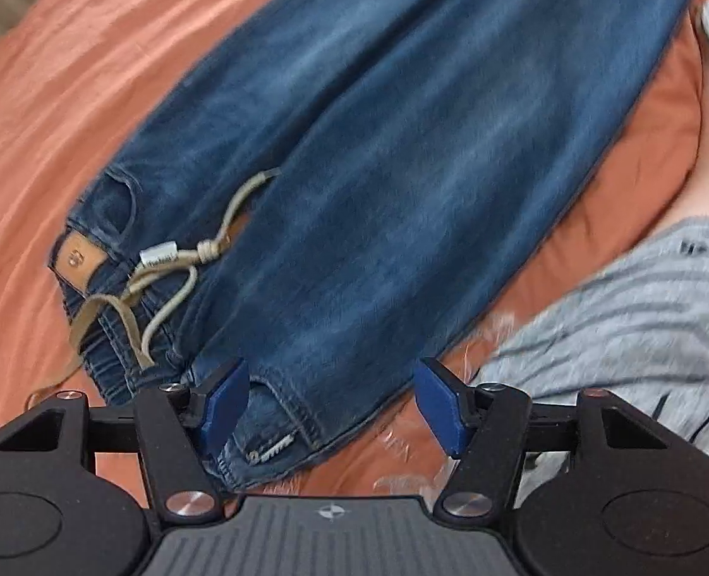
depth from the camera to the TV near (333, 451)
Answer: I can't find the TV in this picture.
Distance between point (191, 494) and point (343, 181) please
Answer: ~32.4 cm
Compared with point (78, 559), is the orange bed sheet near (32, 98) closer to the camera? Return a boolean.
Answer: false
